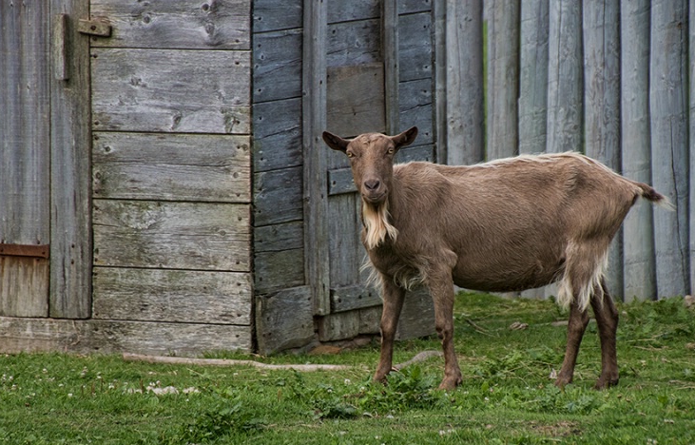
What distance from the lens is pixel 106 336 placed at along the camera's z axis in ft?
62.2

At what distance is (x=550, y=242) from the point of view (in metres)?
16.2

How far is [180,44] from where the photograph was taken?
60.8 ft

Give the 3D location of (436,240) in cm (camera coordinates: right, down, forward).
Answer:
(69, 14, 1607)

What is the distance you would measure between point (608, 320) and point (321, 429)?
404 centimetres

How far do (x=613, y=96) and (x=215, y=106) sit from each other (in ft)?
21.1

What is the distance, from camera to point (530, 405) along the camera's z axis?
13441mm

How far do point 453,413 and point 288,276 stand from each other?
6253 millimetres

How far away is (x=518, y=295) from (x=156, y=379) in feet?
33.0

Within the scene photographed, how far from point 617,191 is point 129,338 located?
5.15 m

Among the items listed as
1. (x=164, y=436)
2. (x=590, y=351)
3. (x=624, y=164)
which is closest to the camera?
(x=164, y=436)

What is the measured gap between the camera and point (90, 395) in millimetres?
14717

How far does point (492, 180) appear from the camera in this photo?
16662 mm

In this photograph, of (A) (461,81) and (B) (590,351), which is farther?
(A) (461,81)

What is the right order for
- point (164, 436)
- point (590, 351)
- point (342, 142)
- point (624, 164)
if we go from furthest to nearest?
point (624, 164) → point (590, 351) → point (342, 142) → point (164, 436)

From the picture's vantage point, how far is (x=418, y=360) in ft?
60.3

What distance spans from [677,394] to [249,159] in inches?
218

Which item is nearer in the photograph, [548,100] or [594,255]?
[594,255]

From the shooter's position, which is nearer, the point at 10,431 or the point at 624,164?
the point at 10,431

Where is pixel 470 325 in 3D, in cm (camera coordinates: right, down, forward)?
(133, 112, 2254)

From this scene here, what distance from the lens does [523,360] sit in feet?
55.6

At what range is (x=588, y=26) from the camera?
23438 mm

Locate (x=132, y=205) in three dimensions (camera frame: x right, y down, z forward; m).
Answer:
(-1.95, -0.15, 18.84)
